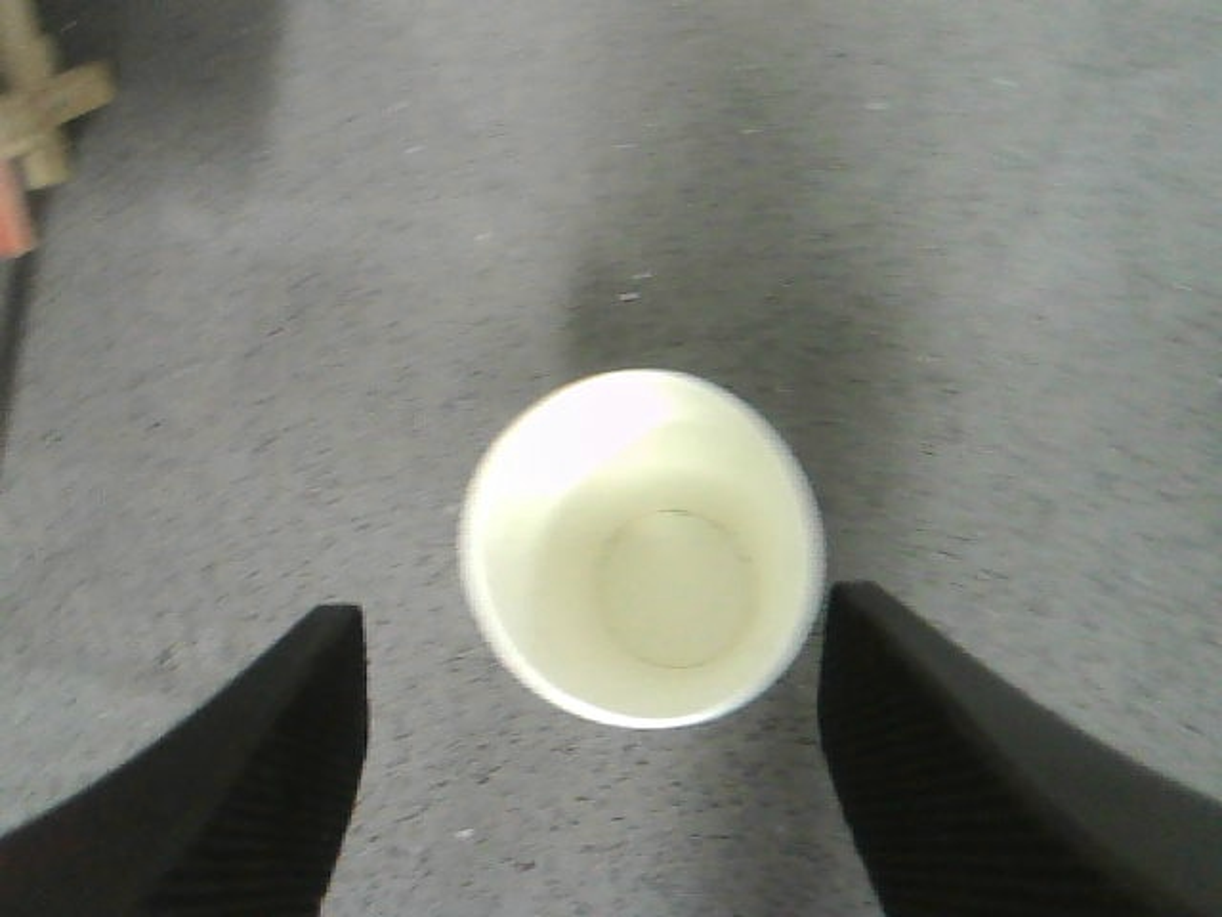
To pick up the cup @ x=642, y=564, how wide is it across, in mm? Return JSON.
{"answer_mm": 92}
